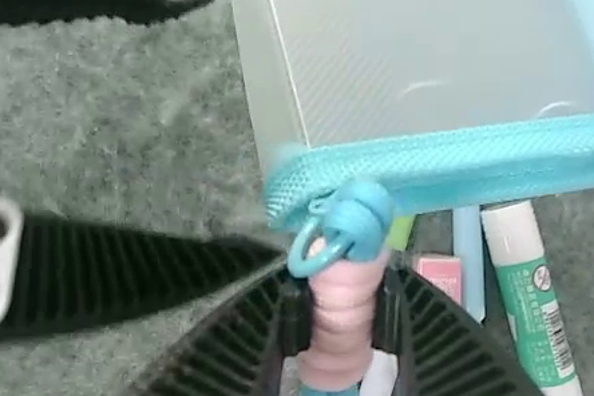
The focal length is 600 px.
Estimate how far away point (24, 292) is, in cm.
11.7
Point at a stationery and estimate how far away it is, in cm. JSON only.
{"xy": [533, 290], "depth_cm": 22.4}
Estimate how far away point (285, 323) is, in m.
0.119
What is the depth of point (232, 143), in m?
0.229
